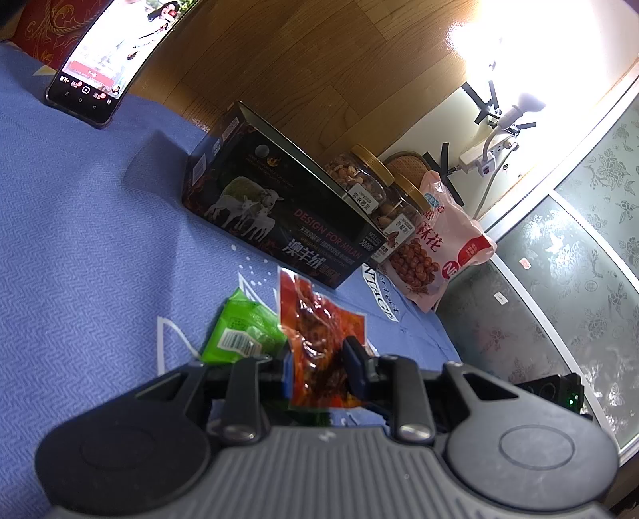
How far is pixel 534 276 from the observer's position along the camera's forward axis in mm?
636

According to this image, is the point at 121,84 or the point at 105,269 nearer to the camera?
the point at 105,269

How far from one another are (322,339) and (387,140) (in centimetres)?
45.8

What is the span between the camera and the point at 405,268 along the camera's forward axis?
23.35 inches

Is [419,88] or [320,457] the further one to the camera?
[419,88]

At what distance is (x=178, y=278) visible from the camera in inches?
6.12

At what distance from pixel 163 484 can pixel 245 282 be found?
0.177 m

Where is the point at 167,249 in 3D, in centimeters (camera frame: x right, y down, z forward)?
(-9.7, -1.5, 16.3)

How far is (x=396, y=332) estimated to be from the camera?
40.8 cm

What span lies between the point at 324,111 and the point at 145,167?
0.323m

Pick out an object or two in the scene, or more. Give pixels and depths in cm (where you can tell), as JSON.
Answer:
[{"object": "pink snack bag", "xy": [436, 238], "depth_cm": 56.7}, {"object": "glass door", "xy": [559, 279]}, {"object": "black box", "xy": [280, 216], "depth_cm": 25.1}, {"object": "green packet", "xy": [243, 331], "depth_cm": 14.7}, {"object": "red spicy snack packet", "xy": [315, 335], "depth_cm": 15.8}, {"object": "blue cloth", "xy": [80, 247], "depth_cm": 10.8}]

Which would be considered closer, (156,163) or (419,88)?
(156,163)

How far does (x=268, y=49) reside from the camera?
1.058 ft

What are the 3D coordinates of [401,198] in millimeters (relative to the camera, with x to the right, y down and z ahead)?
(131, -133, 495)

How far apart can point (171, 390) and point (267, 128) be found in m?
0.300

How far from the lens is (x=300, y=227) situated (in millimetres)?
267

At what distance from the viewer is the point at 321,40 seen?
332 mm

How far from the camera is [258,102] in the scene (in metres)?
0.381
